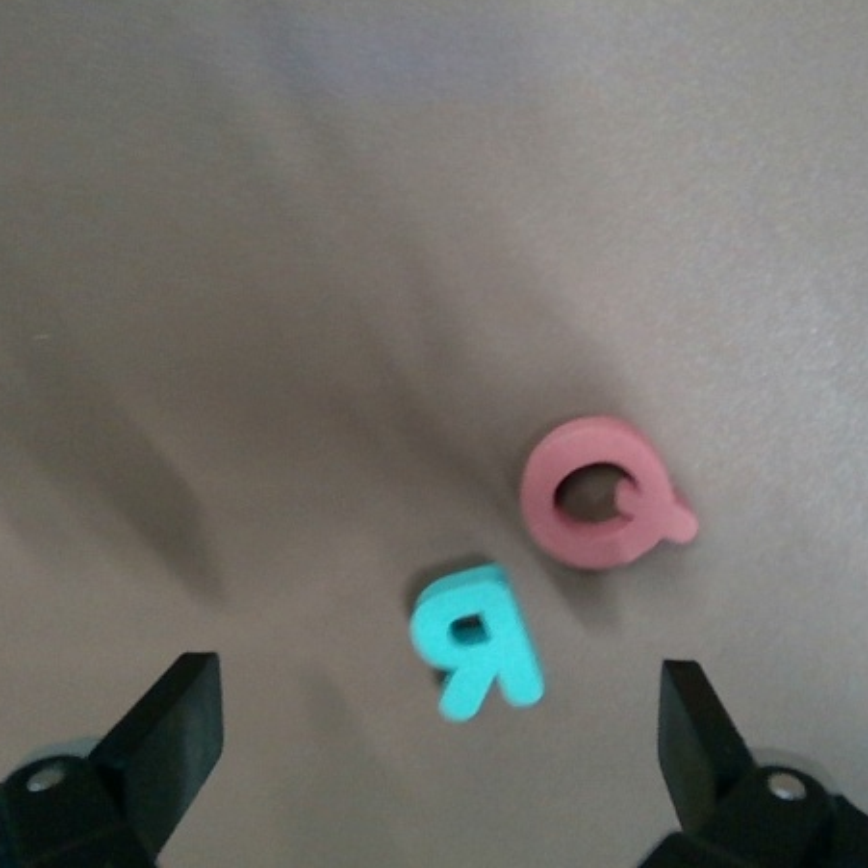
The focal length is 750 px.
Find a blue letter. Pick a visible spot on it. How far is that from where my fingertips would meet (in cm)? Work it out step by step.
Where the fingertips would meet: pixel (442, 696), depth ≈ 16.4 cm
Blue letter: pixel (468, 628), depth ≈ 17.7 cm
Forward = object depth - fingertip depth = 17.7 - 16.4 = 1.3 cm
Right of the fingertips ≈ 0.5 cm
Down from the fingertips ≈ -1.1 cm
Distance = √(forward² + right² + down²) = √(1.3² + 0.5² + (-1.1)²) = 1.8 cm
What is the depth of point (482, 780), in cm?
19.2
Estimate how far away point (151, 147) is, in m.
0.153
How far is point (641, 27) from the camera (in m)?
0.140
